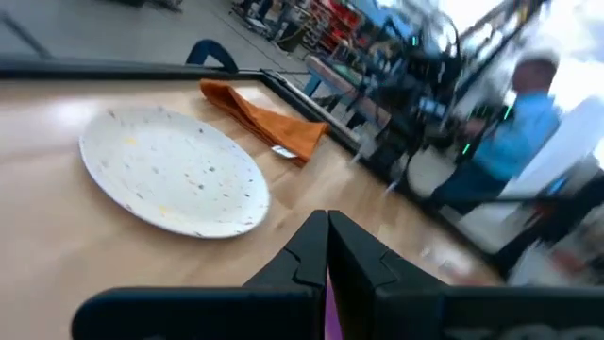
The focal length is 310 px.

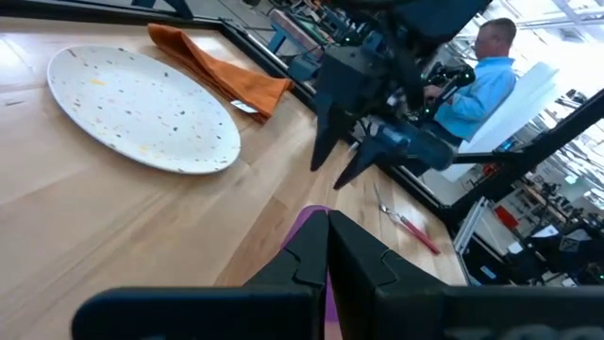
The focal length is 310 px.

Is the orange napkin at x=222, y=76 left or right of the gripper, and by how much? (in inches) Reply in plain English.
Roughly 5.6 inches left.
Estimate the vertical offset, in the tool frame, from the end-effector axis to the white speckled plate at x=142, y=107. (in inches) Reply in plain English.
A correction of 0.4 inches up.
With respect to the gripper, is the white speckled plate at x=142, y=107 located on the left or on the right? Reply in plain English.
Left, that's it.
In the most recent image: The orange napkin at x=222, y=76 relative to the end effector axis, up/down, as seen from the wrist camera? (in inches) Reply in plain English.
Roughly 1.3 inches up.
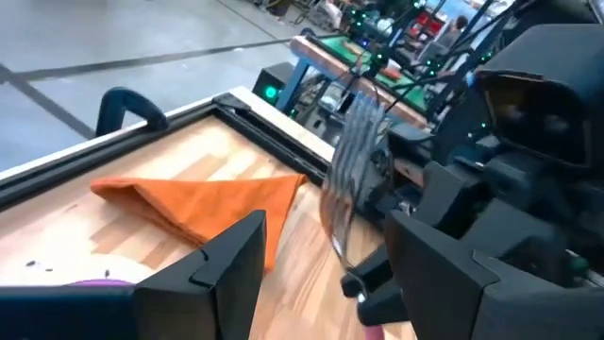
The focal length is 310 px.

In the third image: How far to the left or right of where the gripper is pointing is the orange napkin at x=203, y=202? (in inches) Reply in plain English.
Something like 5.5 inches left.
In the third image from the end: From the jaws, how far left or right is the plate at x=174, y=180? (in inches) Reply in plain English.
Maybe 5.6 inches left.
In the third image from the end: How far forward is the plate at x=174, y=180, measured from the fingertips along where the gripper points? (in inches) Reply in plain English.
7.5 inches ahead.
